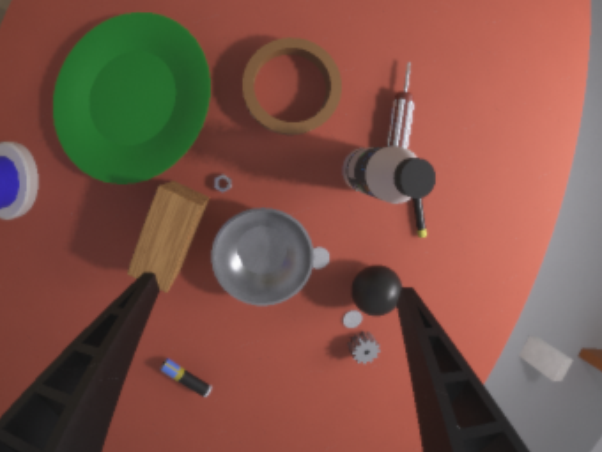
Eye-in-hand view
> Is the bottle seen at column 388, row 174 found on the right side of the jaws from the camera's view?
Yes.
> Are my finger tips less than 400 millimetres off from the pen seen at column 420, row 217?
Yes.
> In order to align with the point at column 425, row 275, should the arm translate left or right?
Right.
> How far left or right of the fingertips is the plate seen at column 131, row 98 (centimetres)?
17.4 centimetres left.
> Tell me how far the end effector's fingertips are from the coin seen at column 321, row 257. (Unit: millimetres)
~245 millimetres.
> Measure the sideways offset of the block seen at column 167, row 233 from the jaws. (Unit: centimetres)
11.4 centimetres left.
